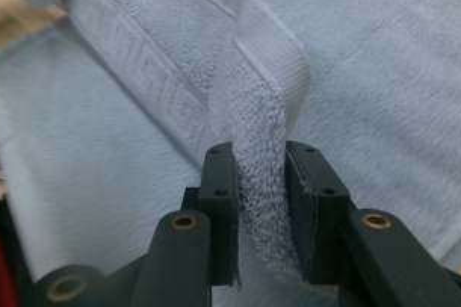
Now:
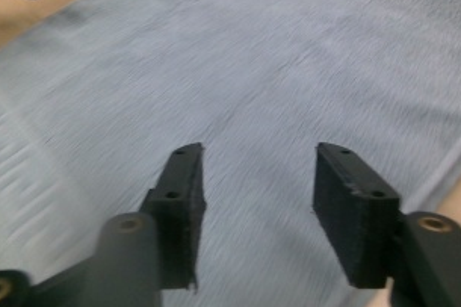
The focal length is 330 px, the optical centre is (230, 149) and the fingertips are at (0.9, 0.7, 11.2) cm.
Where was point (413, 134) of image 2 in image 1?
out of view
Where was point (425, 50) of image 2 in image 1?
out of view
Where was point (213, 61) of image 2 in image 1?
[303, 21]
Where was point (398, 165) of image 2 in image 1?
out of view
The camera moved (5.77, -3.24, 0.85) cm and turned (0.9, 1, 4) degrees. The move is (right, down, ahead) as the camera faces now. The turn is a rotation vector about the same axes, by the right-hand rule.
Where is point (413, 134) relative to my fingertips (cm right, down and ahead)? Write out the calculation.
Match in image 1: out of view, so can't triangulate
Depth ≈ 17.5 cm
Right of the camera = (x - centre x) · depth / focal length = (413 - 230) · 17.5 / 330 = 9.7 cm
Down from the camera = (y - centre y) · depth / focal length = (134 - 149) · 17.5 / 330 = -0.8 cm
Offset = (right, down, depth) - fingertips = (9.7, -0.8, 17.5) - (0.9, 0.7, 11.2) = (8.8, -1.5, 6.3) cm
Between the fingers? no
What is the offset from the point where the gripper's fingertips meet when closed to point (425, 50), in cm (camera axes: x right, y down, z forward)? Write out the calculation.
Match in image 1: out of view, so can't triangulate
Depth ≈ 20.8 cm
Right of the camera = (x - centre x) · depth / focal length = (425 - 230) · 20.8 / 330 = 12.3 cm
Down from the camera = (y - centre y) · depth / focal length = (50 - 149) · 20.8 / 330 = -6.2 cm
Offset = (right, down, depth) - fingertips = (12.3, -6.2, 20.8) - (0.9, 0.7, 11.2) = (11.4, -6.9, 9.6) cm
Between the fingers? no
